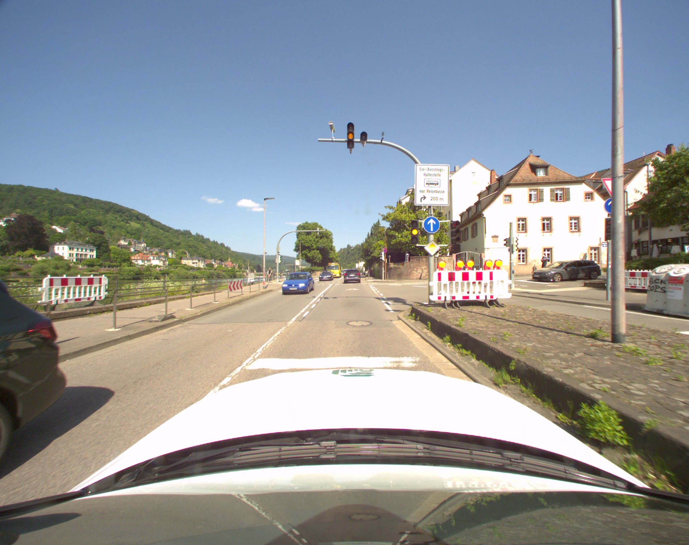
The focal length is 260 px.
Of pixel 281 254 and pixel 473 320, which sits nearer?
pixel 473 320

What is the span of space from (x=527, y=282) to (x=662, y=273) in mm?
11329

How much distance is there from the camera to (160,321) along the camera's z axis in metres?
7.51

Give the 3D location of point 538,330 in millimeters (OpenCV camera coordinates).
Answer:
(3261, 1012, 4453)

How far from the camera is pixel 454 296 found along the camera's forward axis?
7420mm

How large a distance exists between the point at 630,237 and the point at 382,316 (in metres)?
38.5

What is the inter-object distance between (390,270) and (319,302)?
20.3 m

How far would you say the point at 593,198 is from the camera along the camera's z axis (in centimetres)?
2608

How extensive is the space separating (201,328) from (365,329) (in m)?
4.52

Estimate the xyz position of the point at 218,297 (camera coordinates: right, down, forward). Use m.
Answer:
(-6.66, 1.36, 13.17)

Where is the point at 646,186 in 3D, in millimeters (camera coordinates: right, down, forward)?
(18503, -5177, 16057)

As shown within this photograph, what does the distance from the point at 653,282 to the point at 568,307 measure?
2.29m

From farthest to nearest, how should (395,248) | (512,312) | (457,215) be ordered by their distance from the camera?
(457,215), (395,248), (512,312)

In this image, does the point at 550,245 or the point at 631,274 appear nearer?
the point at 631,274

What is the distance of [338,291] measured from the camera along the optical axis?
16822mm

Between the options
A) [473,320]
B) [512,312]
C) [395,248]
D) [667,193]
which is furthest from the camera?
[395,248]

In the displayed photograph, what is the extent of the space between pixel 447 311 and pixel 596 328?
3.14 m

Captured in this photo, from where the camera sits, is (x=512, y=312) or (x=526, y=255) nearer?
(x=512, y=312)

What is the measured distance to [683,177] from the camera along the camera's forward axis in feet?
48.0

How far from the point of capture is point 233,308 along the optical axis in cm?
1074

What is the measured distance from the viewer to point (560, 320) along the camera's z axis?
5312 millimetres

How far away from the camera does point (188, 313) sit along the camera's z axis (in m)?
8.95

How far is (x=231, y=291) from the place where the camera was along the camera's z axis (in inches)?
666
